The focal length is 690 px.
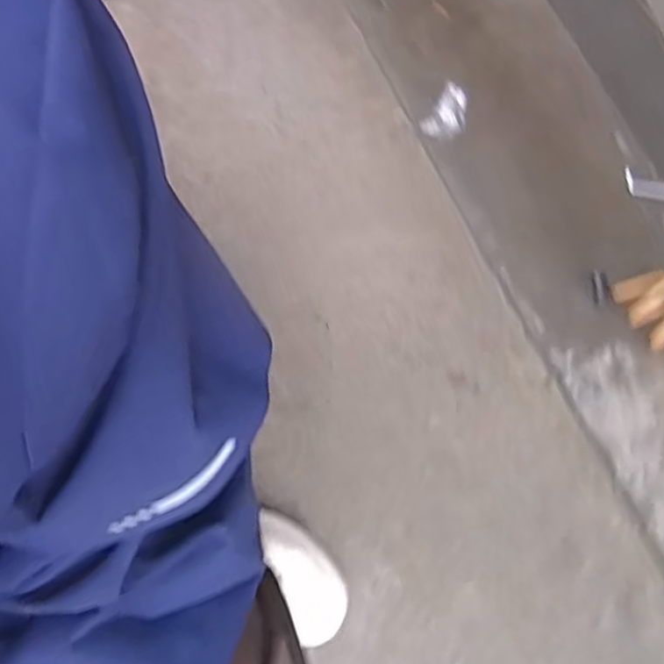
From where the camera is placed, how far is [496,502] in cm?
90.4

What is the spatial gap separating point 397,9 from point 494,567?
2.409 ft

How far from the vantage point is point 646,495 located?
91.3 cm

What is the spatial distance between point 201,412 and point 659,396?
2.714 ft

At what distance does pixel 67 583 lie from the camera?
11.71 inches

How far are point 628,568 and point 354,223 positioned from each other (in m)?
0.526

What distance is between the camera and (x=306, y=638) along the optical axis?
853 millimetres

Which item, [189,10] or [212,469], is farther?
[189,10]

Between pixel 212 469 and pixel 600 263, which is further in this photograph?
pixel 600 263

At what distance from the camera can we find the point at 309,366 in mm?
899

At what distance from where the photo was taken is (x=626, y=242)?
93.5 centimetres

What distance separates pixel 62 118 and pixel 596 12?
923 millimetres

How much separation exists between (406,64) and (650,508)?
638 millimetres

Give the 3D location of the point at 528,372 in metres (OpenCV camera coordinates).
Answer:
(0.244, 0.044, 0.921)

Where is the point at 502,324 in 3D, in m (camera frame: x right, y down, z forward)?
(0.215, -0.016, 0.926)

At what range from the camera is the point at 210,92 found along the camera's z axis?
91.7cm

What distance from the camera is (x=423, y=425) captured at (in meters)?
0.901

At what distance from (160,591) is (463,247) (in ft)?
2.320

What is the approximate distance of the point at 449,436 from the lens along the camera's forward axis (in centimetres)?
90.4

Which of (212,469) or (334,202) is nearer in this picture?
(212,469)

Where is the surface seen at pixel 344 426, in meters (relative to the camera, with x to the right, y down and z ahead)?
(0.012, 0.111, 0.897)
